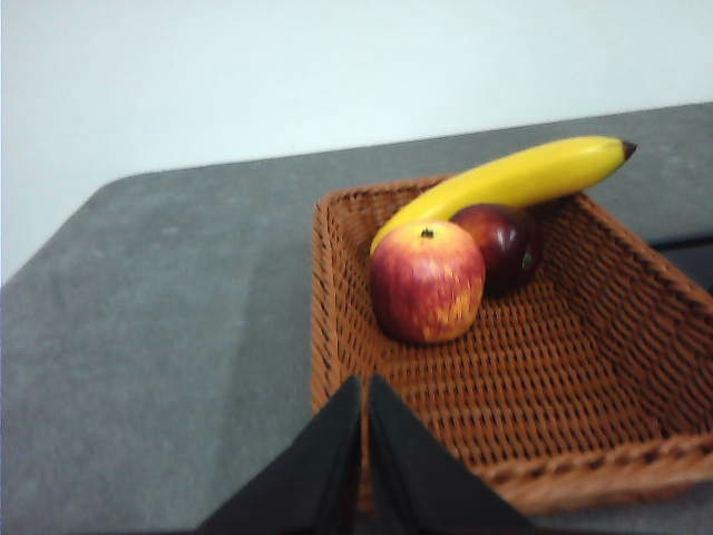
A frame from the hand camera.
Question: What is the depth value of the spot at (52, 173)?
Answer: It's about 0.672 metres away.

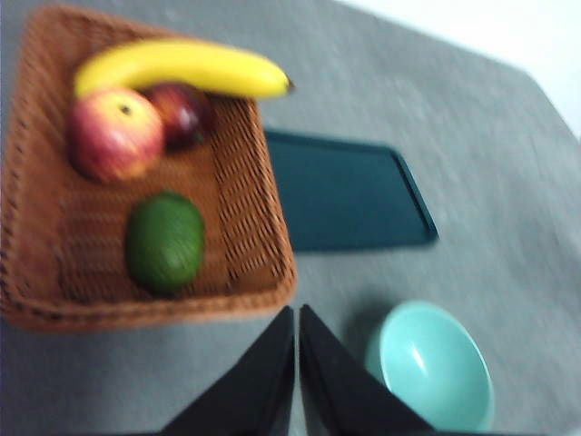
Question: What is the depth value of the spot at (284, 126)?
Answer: It's about 0.509 metres away.

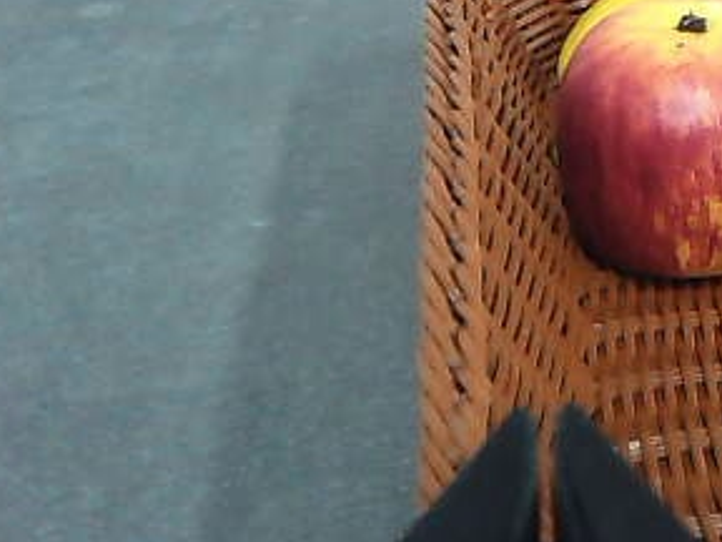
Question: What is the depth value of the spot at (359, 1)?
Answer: It's about 0.499 metres away.

